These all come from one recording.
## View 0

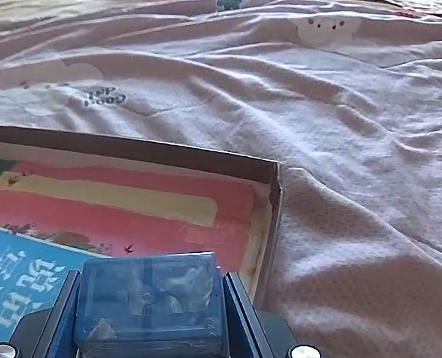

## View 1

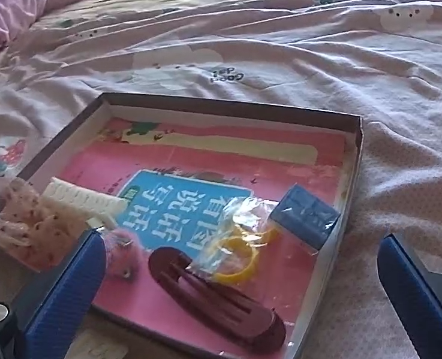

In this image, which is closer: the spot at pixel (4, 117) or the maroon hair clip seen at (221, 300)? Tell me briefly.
Should be the maroon hair clip seen at (221, 300).

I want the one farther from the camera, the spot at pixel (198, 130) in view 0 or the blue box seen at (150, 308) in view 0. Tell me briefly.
The spot at pixel (198, 130) in view 0 is further.

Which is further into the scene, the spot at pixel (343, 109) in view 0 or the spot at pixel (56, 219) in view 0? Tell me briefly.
I think the spot at pixel (343, 109) in view 0.

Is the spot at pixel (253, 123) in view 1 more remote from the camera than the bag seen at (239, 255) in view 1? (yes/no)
Yes

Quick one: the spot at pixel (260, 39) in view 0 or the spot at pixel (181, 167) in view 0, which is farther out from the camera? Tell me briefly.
The spot at pixel (260, 39) in view 0 lies farther out.

